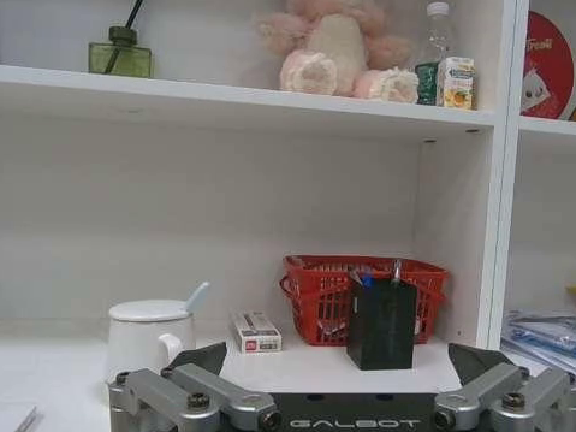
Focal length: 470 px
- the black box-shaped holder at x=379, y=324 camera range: 23 inches
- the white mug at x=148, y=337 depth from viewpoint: 18 inches
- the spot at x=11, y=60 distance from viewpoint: 30 inches
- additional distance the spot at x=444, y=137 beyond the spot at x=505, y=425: 26 inches
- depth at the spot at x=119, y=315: 18 inches
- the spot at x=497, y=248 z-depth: 25 inches
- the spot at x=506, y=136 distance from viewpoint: 25 inches
